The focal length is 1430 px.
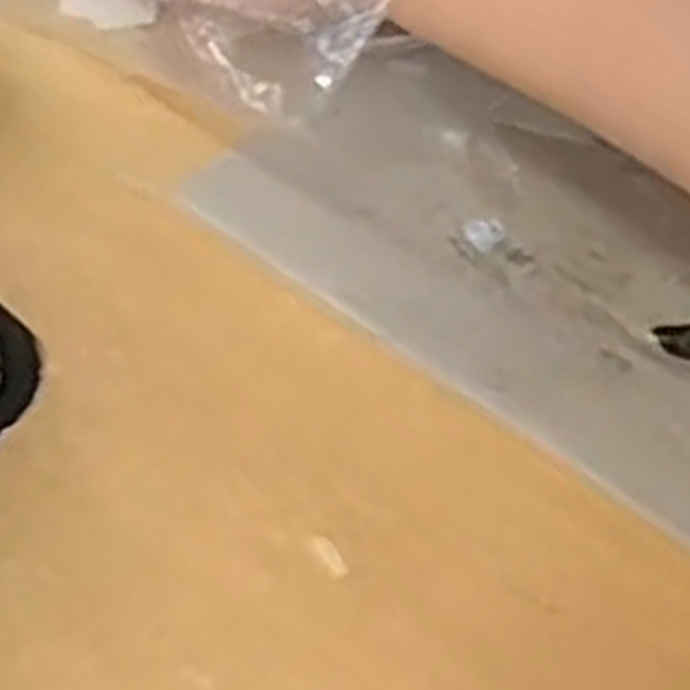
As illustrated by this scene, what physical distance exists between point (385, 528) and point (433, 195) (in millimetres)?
113

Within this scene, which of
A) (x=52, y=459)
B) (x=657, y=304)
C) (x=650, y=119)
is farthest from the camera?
(x=657, y=304)

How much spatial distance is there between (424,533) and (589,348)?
0.078 metres

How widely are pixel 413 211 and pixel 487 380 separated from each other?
6.2 cm

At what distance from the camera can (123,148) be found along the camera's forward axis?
0.454m

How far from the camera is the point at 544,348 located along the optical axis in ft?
1.376

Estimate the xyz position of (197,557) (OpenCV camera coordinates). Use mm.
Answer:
(-39, 55, 381)

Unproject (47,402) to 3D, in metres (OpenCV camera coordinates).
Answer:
(-0.083, 0.016, 0.401)

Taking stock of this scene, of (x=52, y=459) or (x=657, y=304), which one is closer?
(x=52, y=459)

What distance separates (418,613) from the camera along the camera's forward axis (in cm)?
37.7

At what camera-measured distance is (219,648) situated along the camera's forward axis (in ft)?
1.205

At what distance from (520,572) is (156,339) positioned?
122 mm

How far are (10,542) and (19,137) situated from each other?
142 millimetres

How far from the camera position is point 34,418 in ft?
1.303

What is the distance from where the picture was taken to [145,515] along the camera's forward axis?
38.6 centimetres

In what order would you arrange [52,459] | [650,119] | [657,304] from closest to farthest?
[650,119], [52,459], [657,304]

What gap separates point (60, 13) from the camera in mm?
480

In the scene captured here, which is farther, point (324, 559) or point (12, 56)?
point (12, 56)

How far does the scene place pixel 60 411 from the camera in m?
0.399

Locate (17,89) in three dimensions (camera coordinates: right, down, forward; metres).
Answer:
(-0.108, -0.084, 0.464)

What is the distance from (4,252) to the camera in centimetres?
42.8

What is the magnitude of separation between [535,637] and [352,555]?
51 mm
